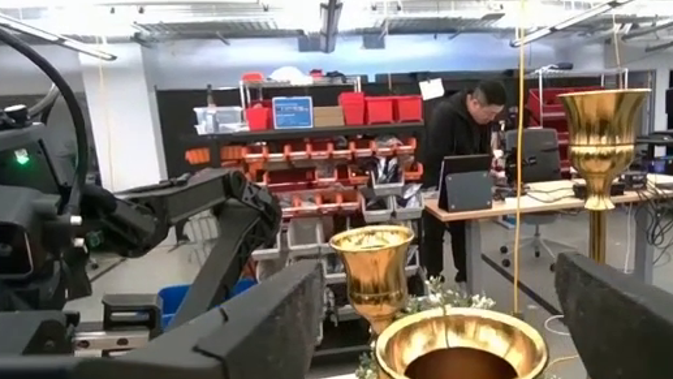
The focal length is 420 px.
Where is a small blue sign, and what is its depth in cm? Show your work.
Location: (290, 108)
Edge pixels: (274, 112), (313, 112)
Span in the image = 313 − 274 = 39 px
Physical span ≈ 18.5 cm
Depth = focal length × physical span ÷ span in the image = 420 × 18.5 ÷ 39 = 199.2 cm
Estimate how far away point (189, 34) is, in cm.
486.7
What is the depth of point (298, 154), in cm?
204.6
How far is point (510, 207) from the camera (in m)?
2.120
